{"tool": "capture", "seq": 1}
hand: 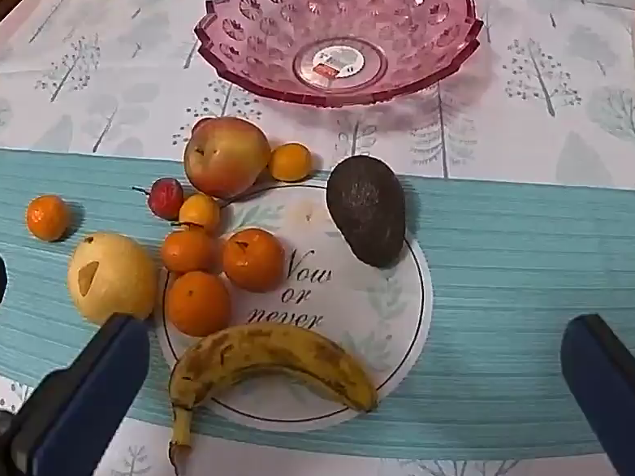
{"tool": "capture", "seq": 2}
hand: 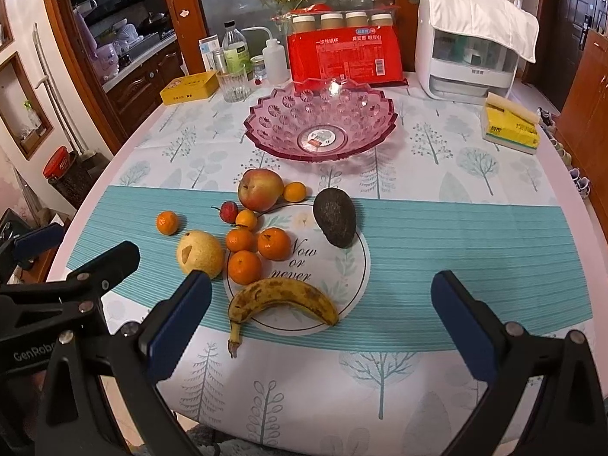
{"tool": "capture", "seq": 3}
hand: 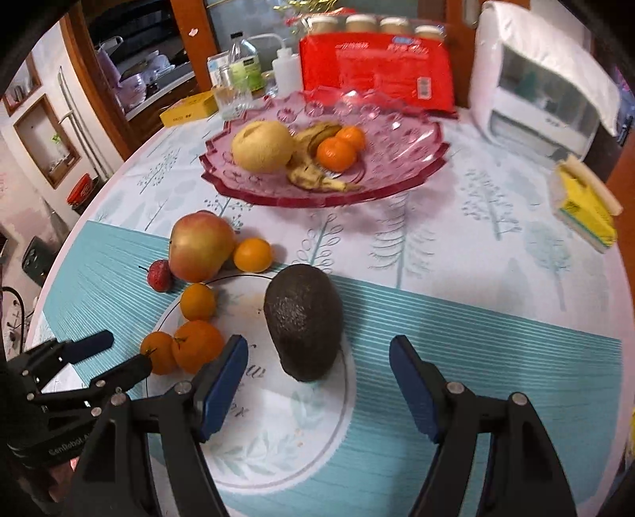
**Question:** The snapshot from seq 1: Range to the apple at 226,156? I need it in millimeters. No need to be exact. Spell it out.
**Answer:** Three hundred sixty-two millimetres

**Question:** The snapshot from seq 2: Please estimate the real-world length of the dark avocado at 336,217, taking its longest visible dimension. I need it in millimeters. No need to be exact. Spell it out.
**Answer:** Eighty-two millimetres

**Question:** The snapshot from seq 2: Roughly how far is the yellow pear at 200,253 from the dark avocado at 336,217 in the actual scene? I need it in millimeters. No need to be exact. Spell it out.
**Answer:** One hundred eighty-three millimetres

